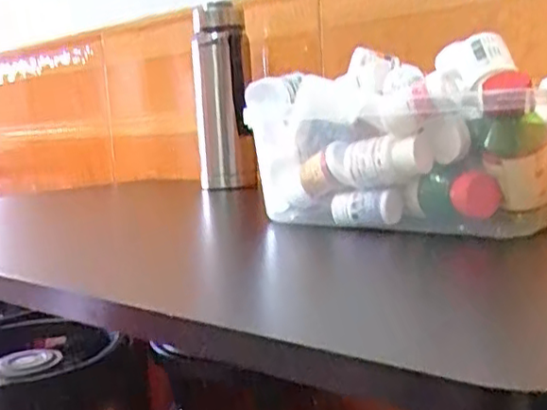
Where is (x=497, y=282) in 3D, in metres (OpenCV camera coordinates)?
(0.159, 0.055, 0.461)

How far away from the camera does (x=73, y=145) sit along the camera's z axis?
1348mm

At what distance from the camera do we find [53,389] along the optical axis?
2.196 feet

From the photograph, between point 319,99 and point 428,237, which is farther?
point 319,99

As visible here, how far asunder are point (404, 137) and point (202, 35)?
0.423m

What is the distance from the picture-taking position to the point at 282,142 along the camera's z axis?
0.531m

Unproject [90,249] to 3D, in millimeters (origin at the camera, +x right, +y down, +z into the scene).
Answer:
(-310, 76, 1096)

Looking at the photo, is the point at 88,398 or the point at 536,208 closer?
the point at 536,208

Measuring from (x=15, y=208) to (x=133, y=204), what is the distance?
17.5 cm

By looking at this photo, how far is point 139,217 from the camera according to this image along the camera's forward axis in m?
1.063

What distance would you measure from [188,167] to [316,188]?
853mm

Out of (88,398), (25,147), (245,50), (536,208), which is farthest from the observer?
(25,147)

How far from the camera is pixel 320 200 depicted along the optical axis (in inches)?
19.19

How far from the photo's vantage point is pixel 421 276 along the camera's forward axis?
46.9cm

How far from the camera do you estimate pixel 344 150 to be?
1.520 feet

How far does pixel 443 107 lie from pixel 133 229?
767 millimetres

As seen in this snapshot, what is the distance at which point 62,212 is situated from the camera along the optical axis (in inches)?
38.68

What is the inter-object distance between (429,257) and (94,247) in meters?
0.760

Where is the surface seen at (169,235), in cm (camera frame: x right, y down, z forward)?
(-18.4, 5.4, 114.5)

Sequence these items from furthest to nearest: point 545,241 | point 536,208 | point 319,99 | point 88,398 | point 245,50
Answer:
point 245,50 → point 88,398 → point 319,99 → point 545,241 → point 536,208

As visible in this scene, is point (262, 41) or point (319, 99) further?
point (262, 41)

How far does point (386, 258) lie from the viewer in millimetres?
473

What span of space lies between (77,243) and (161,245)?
0.148 m
